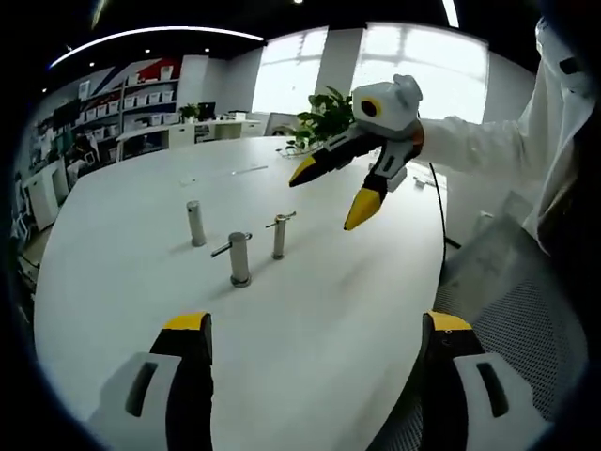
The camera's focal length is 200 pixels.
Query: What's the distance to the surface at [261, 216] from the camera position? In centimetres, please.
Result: 36.3 cm
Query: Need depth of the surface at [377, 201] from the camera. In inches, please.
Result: 7.8 in
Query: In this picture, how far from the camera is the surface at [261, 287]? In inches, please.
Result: 9.0 in
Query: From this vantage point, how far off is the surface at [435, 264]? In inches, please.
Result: 12.9 in
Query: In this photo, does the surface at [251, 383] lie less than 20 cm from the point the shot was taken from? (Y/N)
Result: Y
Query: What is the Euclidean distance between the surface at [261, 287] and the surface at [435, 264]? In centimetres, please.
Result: 31.5 cm
